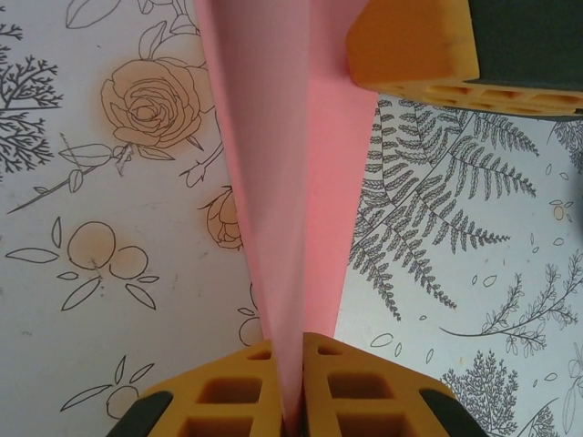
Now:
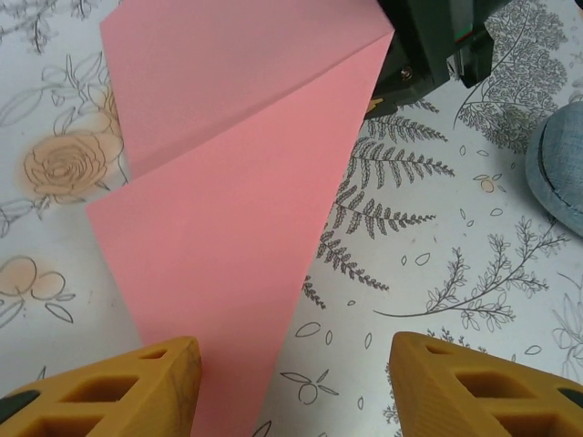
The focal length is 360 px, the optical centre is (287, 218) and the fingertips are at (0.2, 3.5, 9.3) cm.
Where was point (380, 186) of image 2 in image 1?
[471, 196]
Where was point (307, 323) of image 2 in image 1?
[382, 334]
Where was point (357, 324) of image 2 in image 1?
[424, 339]
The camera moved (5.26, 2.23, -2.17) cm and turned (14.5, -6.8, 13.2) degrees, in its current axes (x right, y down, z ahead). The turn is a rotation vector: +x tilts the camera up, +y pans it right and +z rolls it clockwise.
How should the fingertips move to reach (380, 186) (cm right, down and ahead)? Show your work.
Same point in image 1: (471, 196)
Lens distortion: small
With the camera's turn undone = (471, 196) rotated by (-14.5, 6.8, -13.2) degrees = (529, 239)
Shift in x = 529 - 380 = 149 px
Pixels from centre = 529 - 287 = 242 px
Depth = (focal length × move right - pixels from centre × move ahead) / shift = (360 × 5.26 - 242 × (-2.17)) / 149 = (1893.6 - (-525.14)) / 149 = 2418.74 / 149 = 16.2 cm
Right of the camera = (x - centre x) × depth / focal length = (380 - 287) × 16.2 / 360 = 4.2 cm
Down from the camera = (y - centre y) × depth / focal length = (186 - 218) × 16.2 / 360 = -1.4 cm
From the fingertips = (right, down, depth) - fingertips = (4.2, -1.4, 16.2) - (0.2, 3.5, 9.3) = (4.0, -4.9, 6.9) cm
Would closing now pinch that exact spot? no
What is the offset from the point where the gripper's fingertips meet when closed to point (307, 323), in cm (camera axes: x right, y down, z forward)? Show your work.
Same point in image 1: (382, 334)
Lens distortion: small
With the camera's turn undone = (382, 334) rotated by (-14.5, 6.8, -13.2) degrees = (484, 418)
Shift in x = 484 - 307 = 177 px
Pixels from centre = 484 - 287 = 197 px
Depth = (focal length × move right - pixels from centre × move ahead) / shift = (360 × 5.26 - 197 × (-2.17)) / 177 = (1893.6 - (-427.49)) / 177 = 2321.09 / 177 = 13.1 cm
Right of the camera = (x - centre x) × depth / focal length = (307 - 287) × 13.1 / 360 = 0.7 cm
Down from the camera = (y - centre y) × depth / focal length = (323 - 218) × 13.1 / 360 = 3.8 cm
From the fingertips = (right, down, depth) - fingertips = (0.7, 3.8, 13.1) - (0.2, 3.5, 9.3) = (0.5, 0.3, 3.8) cm
Would closing now pinch that exact spot? no
